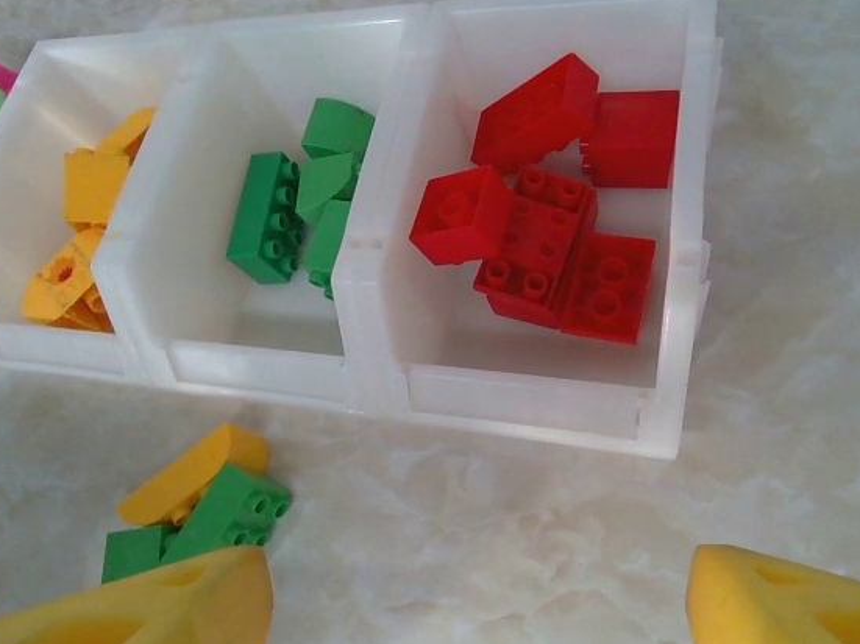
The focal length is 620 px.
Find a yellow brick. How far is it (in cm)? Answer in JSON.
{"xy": [169, 498], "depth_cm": 27.1}
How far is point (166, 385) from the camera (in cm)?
28.4
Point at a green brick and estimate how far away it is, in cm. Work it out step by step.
Pixel: (266, 237)
Edges: (257, 280), (285, 154)
Size in pixels = sqrt((285 - 257)^2 + (280 - 154)^2) = 129 px
Actual size: about 6.9 cm
Distance = focal length * actual size / size in pixels = 620 * 6.9 / 129 = 33.2 cm
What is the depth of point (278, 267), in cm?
32.0
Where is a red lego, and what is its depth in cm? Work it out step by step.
Pixel: (533, 120)
Edges: (473, 161), (598, 80)
Size in pixels = sqrt((598 - 473)^2 + (161 - 80)^2) = 149 px
Actual size: about 7.0 cm
Distance = focal length * actual size / size in pixels = 620 * 7.0 / 149 = 29.1 cm
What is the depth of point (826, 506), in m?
0.233
